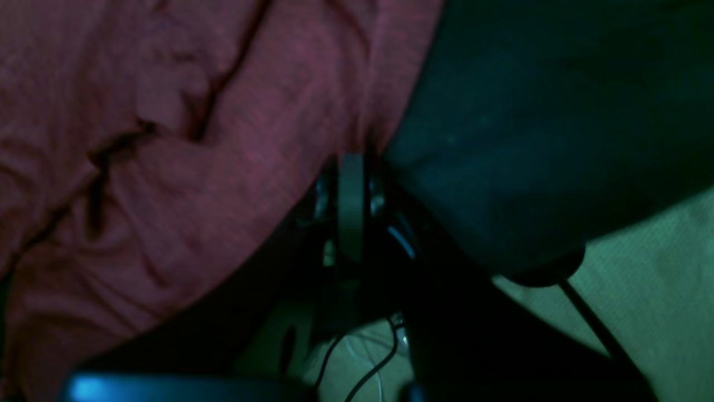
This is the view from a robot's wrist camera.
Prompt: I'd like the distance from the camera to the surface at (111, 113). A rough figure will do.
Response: 134mm

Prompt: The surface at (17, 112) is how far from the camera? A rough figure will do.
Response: 165mm

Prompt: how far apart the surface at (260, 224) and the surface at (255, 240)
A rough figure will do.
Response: 8mm

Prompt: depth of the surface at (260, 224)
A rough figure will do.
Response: 133mm

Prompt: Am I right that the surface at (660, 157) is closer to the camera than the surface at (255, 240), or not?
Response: Yes

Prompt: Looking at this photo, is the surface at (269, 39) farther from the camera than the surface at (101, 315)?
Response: No

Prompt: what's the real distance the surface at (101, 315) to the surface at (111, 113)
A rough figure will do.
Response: 118mm

